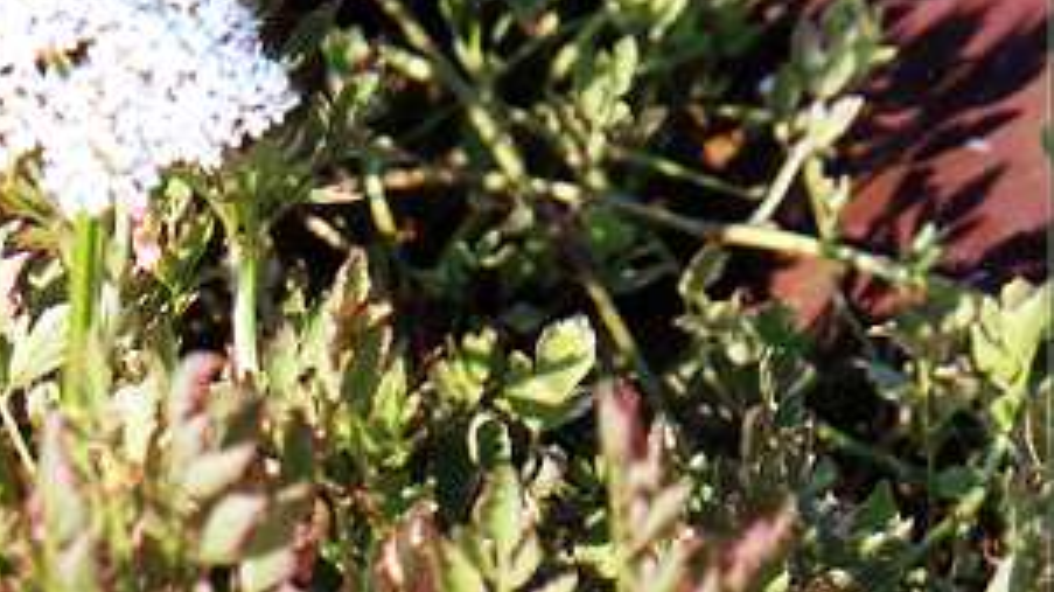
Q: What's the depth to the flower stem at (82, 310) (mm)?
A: Approximately 432 mm
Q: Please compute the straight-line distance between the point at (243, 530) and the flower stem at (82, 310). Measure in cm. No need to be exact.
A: Approximately 5 cm
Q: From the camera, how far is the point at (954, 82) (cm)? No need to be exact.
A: Approximately 67 cm
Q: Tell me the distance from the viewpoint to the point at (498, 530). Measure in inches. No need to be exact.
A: Approximately 17 in
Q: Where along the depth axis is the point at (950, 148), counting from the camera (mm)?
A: Approximately 653 mm
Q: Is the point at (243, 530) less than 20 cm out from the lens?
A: No
